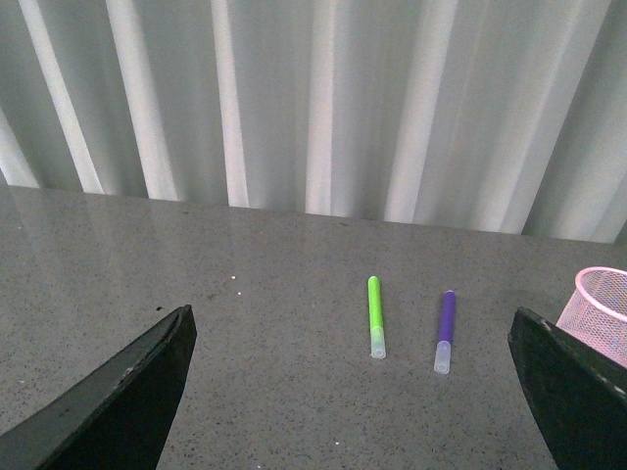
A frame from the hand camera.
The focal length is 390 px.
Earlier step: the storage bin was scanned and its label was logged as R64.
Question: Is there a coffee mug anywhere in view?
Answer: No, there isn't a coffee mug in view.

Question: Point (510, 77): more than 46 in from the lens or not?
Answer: No

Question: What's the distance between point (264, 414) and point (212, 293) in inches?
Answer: Straight line: 7.7 in.

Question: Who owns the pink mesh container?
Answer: The photo can't tell me that.

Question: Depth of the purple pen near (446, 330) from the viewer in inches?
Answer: Estimated at 18.0 in.

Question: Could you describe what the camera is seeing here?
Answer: A dark grey speckled surface stretches back to a pale, pleated curtain. Two marker-like sticks, one green and one purple, lie on it, with a pink mesh container partly in view at the right. Two dark gripper fingers reach in from the lower corners.

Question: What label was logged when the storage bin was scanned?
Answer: The storage bin's label was logged as R64.

